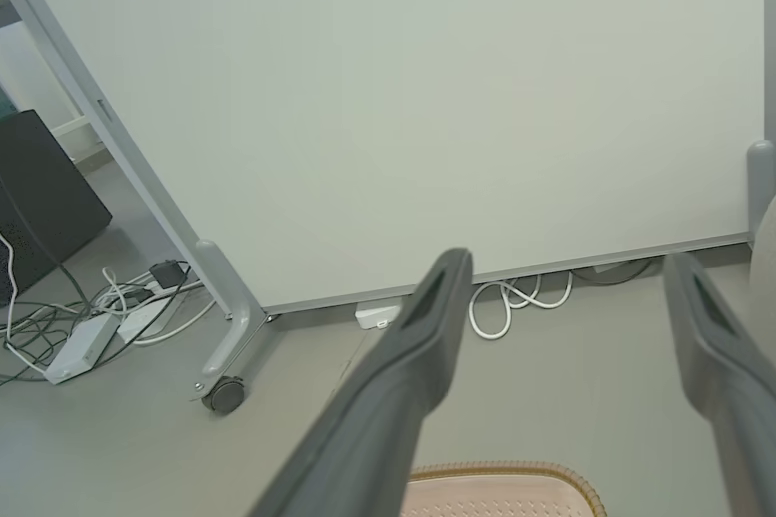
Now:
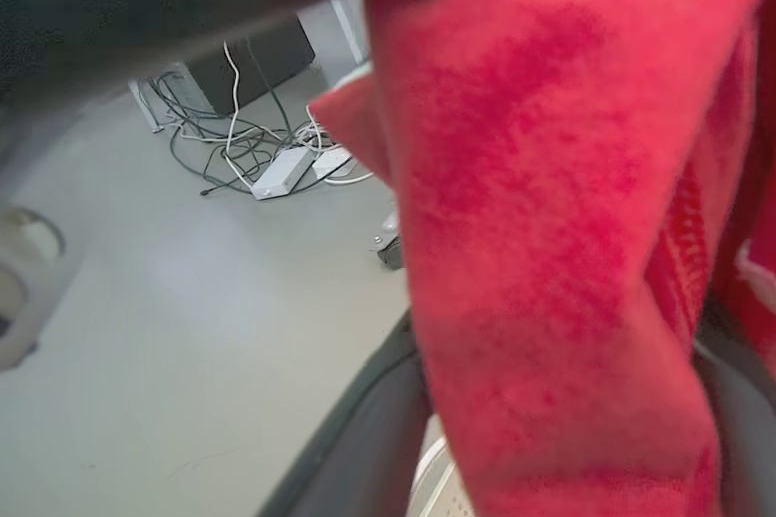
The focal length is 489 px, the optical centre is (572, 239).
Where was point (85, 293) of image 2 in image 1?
out of view
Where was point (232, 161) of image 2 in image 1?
[19, 350]
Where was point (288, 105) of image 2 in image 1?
[82, 275]
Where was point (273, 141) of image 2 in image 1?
[68, 317]
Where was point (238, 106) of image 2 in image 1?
[18, 288]
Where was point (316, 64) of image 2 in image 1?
[114, 226]
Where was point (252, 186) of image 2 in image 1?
[46, 371]
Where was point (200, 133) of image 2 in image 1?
out of view
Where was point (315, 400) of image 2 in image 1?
out of view
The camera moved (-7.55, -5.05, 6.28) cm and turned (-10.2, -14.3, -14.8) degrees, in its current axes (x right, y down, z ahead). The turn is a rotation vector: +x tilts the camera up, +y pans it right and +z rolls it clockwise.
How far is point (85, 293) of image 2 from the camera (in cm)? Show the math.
Same point in image 1: out of view, so can't triangulate
Depth ≈ 101.6 cm
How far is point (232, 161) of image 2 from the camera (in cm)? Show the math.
Same point in image 1: (19, 350)
Lens distortion: too large to triangulate
Depth ≈ 135.3 cm
